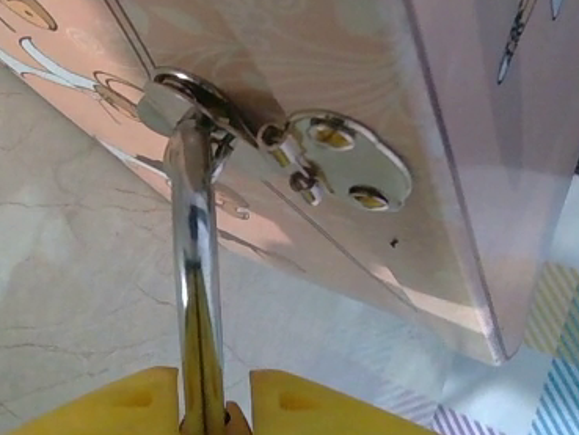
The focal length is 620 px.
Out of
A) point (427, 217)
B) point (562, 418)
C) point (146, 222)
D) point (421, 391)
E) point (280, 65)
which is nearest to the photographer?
point (280, 65)

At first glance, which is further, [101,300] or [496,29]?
[101,300]

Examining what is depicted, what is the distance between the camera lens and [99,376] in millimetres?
166

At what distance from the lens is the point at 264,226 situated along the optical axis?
13.2cm

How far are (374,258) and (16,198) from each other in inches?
2.91

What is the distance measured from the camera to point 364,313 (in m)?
0.347

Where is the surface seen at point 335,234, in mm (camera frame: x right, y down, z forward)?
(8, 3, 115)

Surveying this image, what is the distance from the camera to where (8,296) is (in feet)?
0.429

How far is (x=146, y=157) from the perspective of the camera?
12.9 centimetres

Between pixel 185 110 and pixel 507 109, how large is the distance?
1.86 inches

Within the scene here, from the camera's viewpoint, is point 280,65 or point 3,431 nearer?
point 280,65

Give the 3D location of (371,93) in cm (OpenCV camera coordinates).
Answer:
(0.8, -1.2, 6.2)

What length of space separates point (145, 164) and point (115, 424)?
0.073 meters

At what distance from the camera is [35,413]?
0.489ft

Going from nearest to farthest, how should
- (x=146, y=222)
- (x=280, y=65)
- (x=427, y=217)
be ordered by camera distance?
(x=280, y=65) → (x=427, y=217) → (x=146, y=222)

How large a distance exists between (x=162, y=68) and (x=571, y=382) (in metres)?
0.648

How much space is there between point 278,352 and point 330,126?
0.669ft

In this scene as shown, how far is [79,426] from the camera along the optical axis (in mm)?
72

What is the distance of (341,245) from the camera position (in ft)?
0.397

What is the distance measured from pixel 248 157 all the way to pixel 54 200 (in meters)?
0.063

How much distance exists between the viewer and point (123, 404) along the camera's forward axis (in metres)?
0.079

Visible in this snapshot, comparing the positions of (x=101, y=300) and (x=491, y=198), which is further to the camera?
(x=101, y=300)

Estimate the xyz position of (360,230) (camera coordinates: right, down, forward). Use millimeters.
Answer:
(11, 2, 105)
